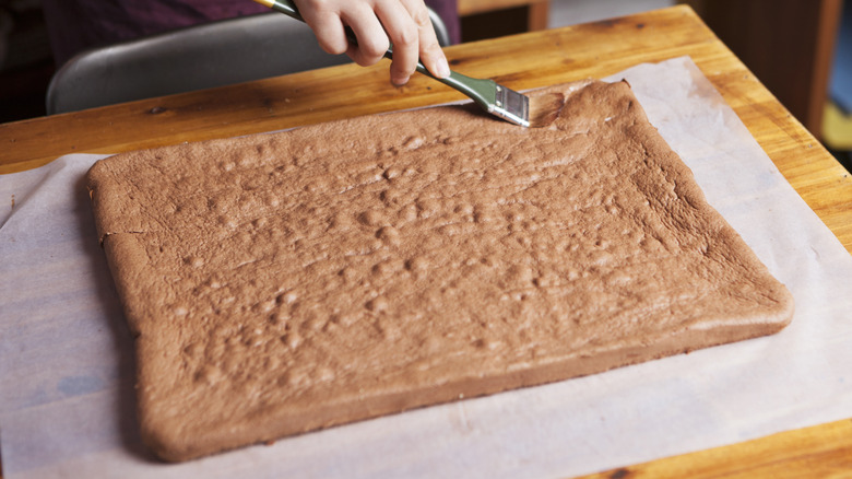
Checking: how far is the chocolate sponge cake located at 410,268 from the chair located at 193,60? 0.337 metres
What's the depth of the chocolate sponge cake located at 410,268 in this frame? 0.798 metres
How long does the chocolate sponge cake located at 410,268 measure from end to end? 0.417 metres
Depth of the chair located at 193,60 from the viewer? 1.018 metres
